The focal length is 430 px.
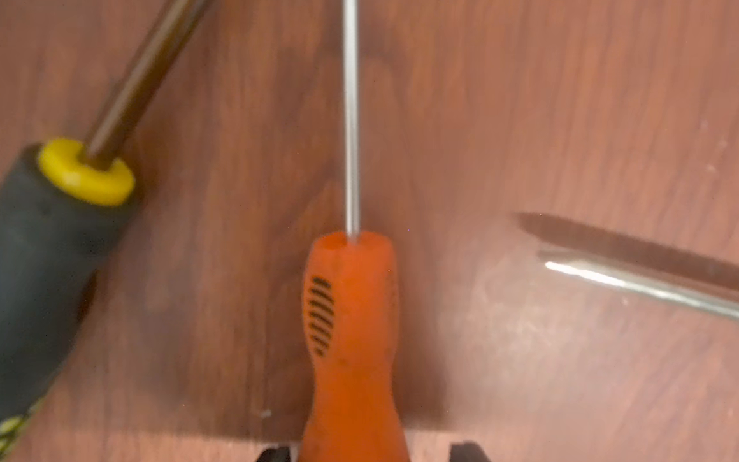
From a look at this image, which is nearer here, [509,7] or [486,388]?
[509,7]

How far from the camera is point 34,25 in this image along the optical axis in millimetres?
75

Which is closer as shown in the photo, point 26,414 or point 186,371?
point 26,414

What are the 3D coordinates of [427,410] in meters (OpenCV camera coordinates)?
(0.014, 0.041, 0.107)

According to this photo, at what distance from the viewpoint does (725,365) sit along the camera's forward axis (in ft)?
0.34

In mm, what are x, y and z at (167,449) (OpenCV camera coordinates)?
(-50, 50, 109)

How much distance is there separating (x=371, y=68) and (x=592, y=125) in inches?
1.76

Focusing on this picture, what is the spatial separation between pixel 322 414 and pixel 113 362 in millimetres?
53

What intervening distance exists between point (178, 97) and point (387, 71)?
3.9 centimetres

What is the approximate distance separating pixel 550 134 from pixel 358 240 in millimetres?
43

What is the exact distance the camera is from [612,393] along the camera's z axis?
0.348 feet

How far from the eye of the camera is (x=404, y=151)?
0.08 m

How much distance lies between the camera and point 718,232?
0.09 meters

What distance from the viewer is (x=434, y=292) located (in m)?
0.10

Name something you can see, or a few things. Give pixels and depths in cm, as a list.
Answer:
- thin orange screwdriver [350, 352]: 7.7 cm

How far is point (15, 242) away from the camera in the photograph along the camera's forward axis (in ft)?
0.23

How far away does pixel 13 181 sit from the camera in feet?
0.22
